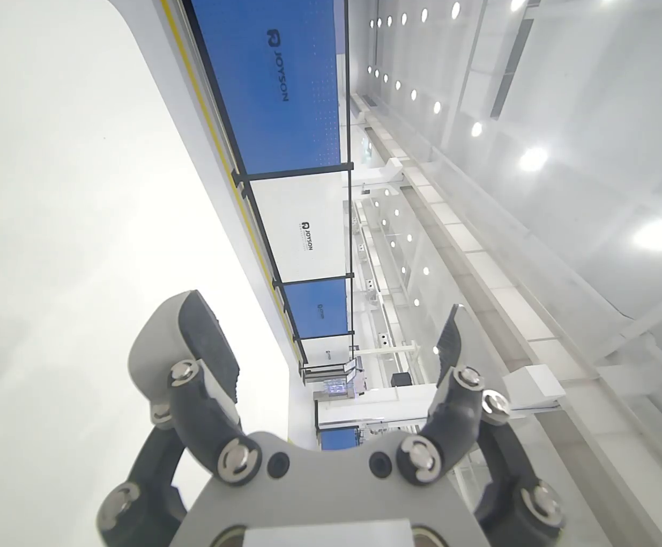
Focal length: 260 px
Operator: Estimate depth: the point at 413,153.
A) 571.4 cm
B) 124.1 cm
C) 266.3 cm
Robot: A)
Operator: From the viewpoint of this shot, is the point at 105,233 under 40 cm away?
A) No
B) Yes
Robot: B)
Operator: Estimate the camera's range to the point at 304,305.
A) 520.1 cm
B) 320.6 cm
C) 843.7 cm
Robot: B)
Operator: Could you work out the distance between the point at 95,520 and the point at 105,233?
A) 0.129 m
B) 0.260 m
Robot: B)
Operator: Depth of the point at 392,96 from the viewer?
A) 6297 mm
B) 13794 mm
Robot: A)
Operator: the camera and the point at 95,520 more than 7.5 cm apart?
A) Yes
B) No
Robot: A)
